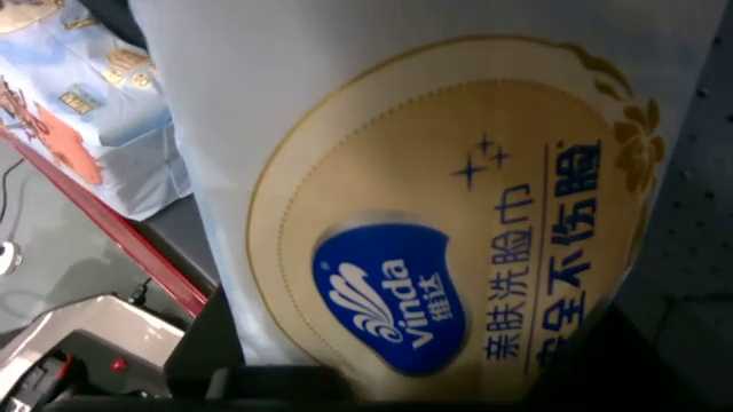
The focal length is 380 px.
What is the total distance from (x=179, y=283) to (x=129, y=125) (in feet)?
0.455

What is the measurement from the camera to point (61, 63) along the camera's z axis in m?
0.212

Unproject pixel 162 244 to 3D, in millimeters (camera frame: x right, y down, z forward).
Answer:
(-164, 32, 302)

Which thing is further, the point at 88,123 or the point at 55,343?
the point at 55,343

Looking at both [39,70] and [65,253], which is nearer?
[39,70]

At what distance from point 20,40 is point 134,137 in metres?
0.080

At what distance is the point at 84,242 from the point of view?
1096 millimetres

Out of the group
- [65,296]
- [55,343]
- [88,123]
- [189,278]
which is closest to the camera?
[88,123]

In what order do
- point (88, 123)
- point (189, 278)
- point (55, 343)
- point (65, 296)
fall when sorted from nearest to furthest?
point (88, 123) → point (189, 278) → point (55, 343) → point (65, 296)

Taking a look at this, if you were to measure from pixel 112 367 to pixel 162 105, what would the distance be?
0.877 metres

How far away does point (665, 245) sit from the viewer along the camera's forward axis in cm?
33.3

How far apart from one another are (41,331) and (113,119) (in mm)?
917

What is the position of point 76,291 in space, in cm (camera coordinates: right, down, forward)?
(-82.1, 24.7, 105.6)

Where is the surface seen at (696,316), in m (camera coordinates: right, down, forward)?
(0.316, 0.107, 0.354)

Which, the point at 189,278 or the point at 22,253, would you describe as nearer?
the point at 189,278

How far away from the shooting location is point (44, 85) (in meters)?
0.207

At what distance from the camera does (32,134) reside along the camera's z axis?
9.22 inches

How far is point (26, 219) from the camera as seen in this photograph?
107.8 cm

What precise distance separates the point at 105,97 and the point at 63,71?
0.087ft

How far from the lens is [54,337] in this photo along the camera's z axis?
0.837 meters

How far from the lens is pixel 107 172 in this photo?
227mm

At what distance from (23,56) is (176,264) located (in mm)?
166

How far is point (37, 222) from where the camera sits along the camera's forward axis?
1083mm
